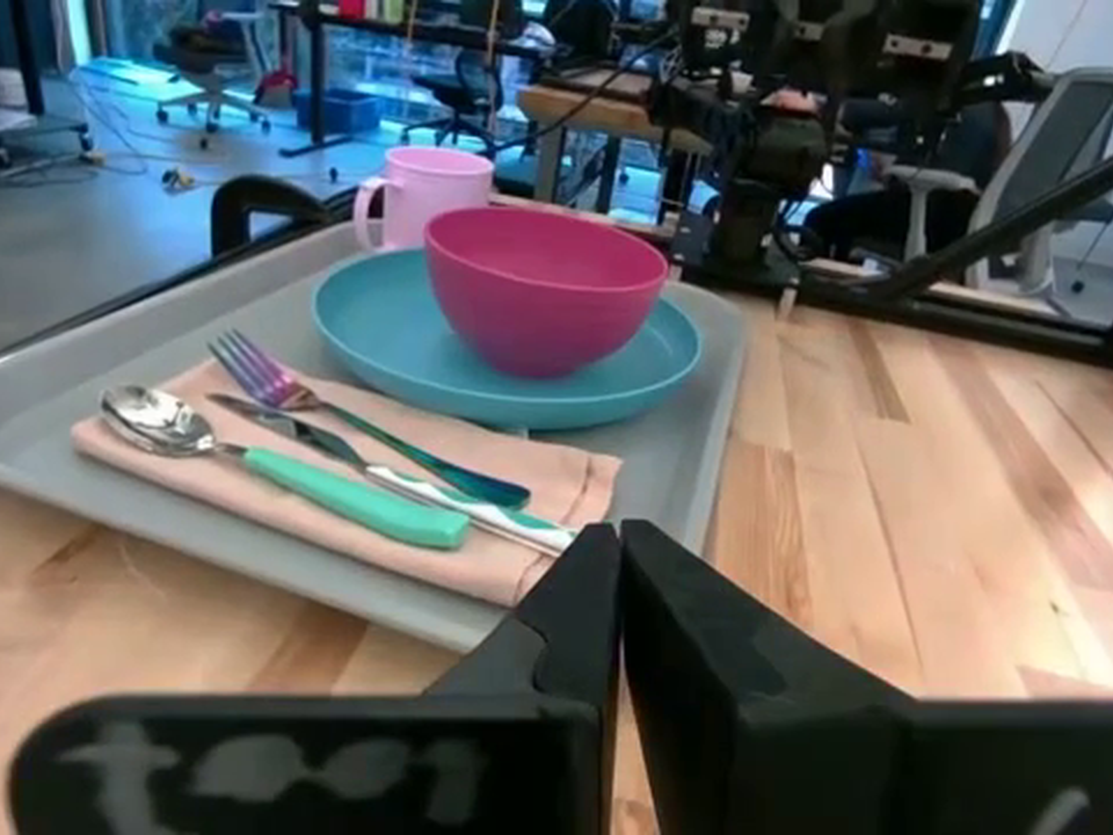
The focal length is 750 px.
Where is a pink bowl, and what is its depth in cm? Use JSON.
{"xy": [543, 314], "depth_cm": 41.4}
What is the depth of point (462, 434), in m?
0.409
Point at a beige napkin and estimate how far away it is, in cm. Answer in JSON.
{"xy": [492, 569], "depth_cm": 31.1}
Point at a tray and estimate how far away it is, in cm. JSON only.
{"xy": [3, 416], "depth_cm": 35.2}
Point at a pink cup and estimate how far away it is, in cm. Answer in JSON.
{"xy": [437, 182], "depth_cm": 60.6}
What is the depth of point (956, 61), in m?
0.492
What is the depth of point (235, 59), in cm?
446.7
